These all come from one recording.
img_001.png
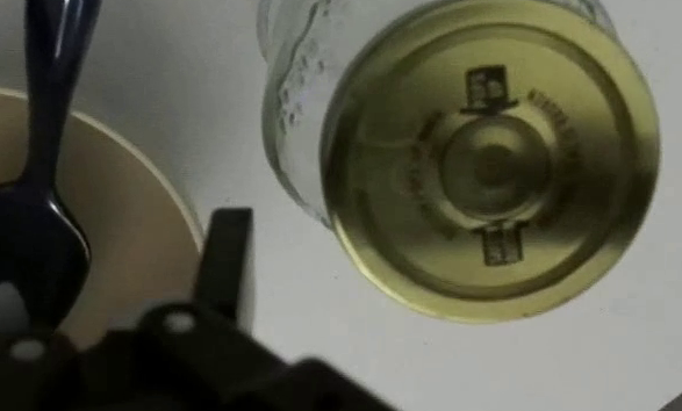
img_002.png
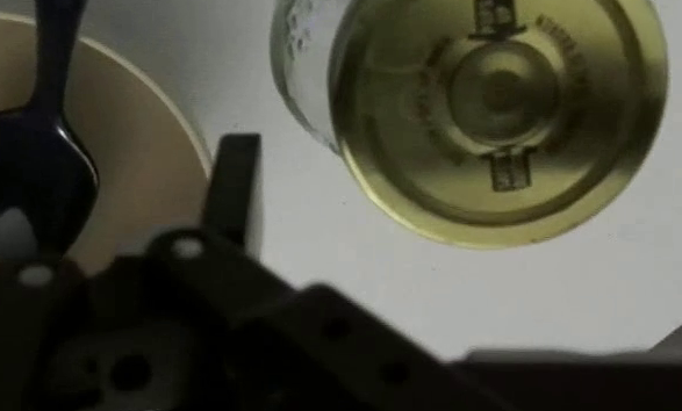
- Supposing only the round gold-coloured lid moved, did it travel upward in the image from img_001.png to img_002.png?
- yes
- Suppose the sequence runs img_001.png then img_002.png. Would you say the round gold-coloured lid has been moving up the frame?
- yes
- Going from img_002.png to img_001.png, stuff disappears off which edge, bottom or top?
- bottom
